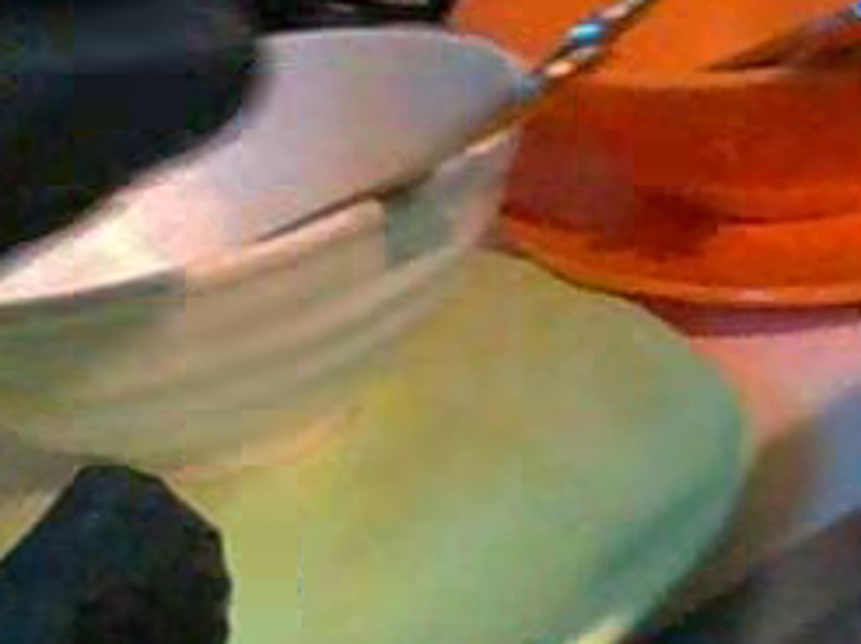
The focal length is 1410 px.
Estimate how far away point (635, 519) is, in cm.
24.5
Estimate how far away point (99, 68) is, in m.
0.143
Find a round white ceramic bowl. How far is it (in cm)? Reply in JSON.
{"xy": [166, 344], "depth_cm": 23.4}
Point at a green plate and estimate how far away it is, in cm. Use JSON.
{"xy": [540, 467], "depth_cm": 26.5}
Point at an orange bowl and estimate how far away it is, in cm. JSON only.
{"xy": [726, 141], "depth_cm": 32.3}
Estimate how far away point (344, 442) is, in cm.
28.7
